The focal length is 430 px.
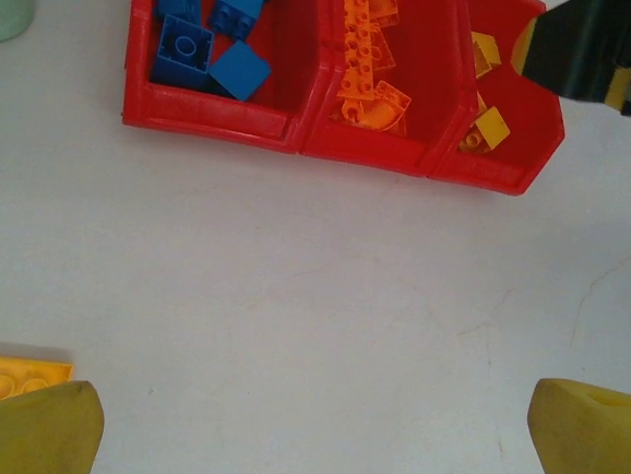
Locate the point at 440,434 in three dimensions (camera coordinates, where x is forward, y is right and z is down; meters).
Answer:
(0.355, 0.104, 0.164)

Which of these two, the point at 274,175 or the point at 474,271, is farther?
the point at 474,271

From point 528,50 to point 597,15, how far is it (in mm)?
40

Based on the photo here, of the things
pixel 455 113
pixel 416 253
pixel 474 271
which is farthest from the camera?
pixel 474 271

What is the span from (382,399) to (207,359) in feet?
0.469

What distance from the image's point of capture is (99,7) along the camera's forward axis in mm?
293

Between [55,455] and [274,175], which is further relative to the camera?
[274,175]

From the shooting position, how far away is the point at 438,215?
40.2 centimetres

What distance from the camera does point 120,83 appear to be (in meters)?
0.289

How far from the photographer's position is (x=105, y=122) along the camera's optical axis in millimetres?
280

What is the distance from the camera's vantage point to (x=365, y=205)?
36.5 centimetres

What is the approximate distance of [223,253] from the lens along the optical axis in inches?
11.80

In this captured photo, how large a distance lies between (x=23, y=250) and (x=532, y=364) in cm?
43.8

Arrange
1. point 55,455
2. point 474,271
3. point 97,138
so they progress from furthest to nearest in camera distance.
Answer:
point 474,271 → point 97,138 → point 55,455

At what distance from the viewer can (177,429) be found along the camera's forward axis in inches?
10.37

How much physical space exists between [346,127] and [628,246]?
449 millimetres

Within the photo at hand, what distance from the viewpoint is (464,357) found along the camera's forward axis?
0.383m

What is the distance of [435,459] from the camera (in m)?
0.347

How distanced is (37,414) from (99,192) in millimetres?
223

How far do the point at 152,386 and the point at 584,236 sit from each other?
0.490 m

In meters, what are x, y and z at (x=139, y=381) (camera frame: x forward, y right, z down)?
(0.259, -0.108, 0.089)

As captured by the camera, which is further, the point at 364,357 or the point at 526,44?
the point at 364,357

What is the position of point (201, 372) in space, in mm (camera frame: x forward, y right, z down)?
(277, -74, 89)
